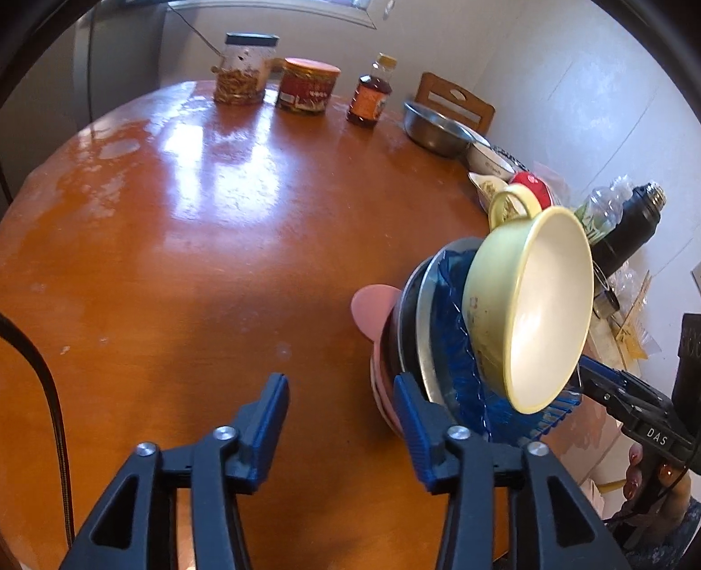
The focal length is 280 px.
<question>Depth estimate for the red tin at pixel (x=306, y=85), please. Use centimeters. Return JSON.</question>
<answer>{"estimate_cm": 37.5}</answer>
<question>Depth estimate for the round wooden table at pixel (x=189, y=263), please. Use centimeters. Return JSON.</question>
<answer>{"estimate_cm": 18.3}</answer>
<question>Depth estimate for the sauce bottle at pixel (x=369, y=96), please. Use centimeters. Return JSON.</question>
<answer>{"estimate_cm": 41.0}</answer>
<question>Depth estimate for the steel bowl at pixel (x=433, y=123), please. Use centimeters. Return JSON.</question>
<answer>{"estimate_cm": 43.7}</answer>
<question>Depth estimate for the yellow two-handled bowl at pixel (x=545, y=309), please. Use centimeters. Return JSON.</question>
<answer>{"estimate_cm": 15.0}</answer>
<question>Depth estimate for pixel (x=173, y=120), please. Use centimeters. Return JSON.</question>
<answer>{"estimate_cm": 30.5}</answer>
